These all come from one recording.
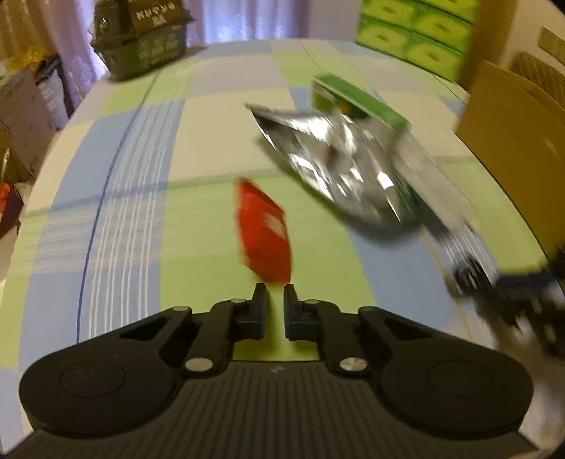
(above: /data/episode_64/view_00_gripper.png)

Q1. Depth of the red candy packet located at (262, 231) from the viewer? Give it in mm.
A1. 154

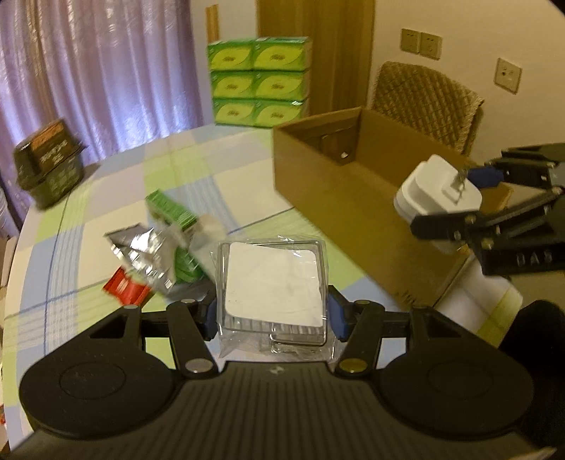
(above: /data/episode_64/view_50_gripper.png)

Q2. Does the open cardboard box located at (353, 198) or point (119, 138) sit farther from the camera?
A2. point (119, 138)

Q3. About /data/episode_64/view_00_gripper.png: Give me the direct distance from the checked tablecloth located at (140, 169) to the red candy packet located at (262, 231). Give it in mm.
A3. 166

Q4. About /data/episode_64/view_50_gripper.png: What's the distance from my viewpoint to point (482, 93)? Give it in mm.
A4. 549

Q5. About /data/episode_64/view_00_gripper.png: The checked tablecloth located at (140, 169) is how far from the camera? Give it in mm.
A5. 238

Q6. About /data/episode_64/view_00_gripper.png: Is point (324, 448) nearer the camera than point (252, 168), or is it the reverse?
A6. point (324, 448)

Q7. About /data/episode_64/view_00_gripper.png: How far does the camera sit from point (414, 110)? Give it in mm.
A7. 333

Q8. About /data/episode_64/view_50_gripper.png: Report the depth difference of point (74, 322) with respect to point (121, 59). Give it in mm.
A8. -741

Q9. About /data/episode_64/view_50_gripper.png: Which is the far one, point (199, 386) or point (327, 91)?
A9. point (327, 91)

